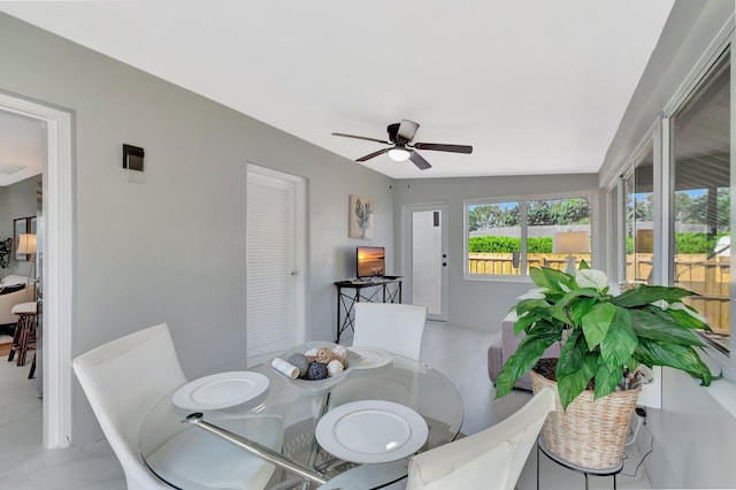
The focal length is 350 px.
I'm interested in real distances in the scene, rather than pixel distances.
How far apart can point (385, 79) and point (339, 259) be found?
2634 mm

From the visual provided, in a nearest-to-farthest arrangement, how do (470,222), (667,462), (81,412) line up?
(667,462) < (81,412) < (470,222)

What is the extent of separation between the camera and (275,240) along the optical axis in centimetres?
385

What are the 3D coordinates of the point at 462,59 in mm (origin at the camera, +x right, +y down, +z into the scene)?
(582, -1139, 2129)

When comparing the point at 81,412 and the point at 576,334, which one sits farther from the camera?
the point at 81,412

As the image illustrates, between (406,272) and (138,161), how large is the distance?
4.39 m

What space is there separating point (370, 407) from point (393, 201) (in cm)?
491

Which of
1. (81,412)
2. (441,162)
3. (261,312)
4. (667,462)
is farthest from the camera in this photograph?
(441,162)

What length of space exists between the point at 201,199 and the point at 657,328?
2972mm

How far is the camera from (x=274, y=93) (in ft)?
8.91

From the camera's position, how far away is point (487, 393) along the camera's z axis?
2.93 meters

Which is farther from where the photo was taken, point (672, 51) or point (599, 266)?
point (599, 266)

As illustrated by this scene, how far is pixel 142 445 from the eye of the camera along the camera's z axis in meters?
1.20

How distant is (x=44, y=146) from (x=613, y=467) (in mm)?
3197

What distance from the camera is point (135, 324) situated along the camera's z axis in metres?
2.40

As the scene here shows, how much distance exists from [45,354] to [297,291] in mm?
2273

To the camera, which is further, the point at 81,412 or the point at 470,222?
the point at 470,222

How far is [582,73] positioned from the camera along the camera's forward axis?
2270 mm

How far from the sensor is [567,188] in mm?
4961

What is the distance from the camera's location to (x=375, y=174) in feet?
17.9

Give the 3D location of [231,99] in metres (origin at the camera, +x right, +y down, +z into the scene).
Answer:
(-1.14, -1.21, 2.90)

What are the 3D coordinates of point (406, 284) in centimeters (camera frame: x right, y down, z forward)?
(66, 68, 599)

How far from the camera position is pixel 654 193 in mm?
2074
